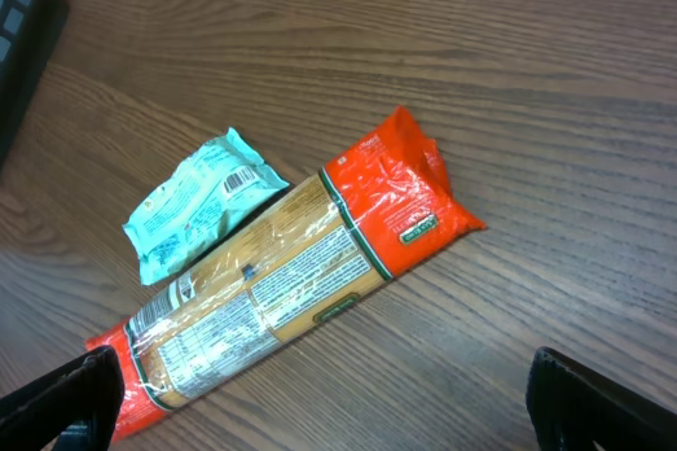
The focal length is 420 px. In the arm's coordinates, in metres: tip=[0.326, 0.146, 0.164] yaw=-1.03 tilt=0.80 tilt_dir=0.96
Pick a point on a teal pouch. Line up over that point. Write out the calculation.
Teal pouch: pixel (224, 180)
Spot straight below the gripper: (436, 351)
Offset right in the image ≈ -0.144 m
Offset up in the image ≈ 0.120 m
Image right, in the arm's axes = (cos(yaw), sin(yaw)) = (cos(-1.03), sin(-1.03)) = (0.515, -0.857)
Image up, in the arm's axes = (-sin(yaw), cos(yaw)) = (0.857, 0.515)
Move = offset right × image right + offset up × image up = -0.144 × (0.515, -0.857) + 0.120 × (0.857, 0.515) = (0.029, 0.185) m
Goal = tip + move = (0.326, 0.146) + (0.029, 0.185) = (0.355, 0.331) m
Distance to move = √(0.029² + 0.185²) = 0.187 m
Already lined up (within 0.02 m)? 0.187 ≥ 0.02, so no
